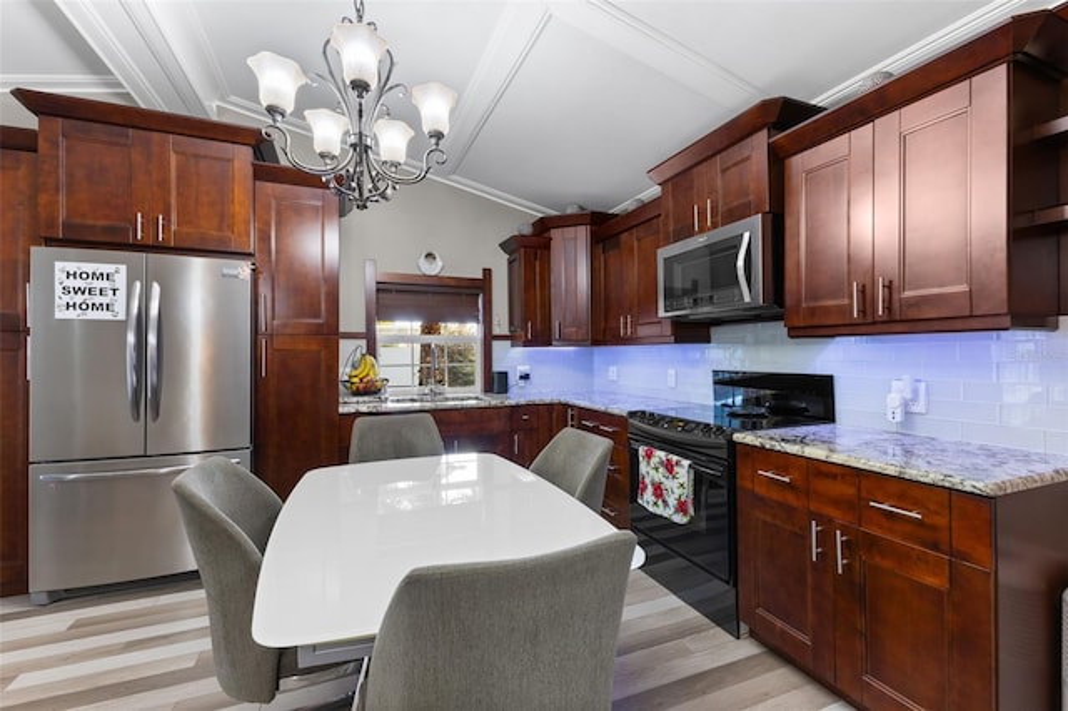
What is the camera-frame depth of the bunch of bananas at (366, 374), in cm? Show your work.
Edge pixels: (365, 352), (365, 395)
True size across the view ≈ 33.2 cm
Apparent size = 395 − 352 = 43 px
Focal length ≈ 480 px
Distance from the camera = focal length × true size / apparent size = 480 × 33.2 / 43 = 370.6 cm
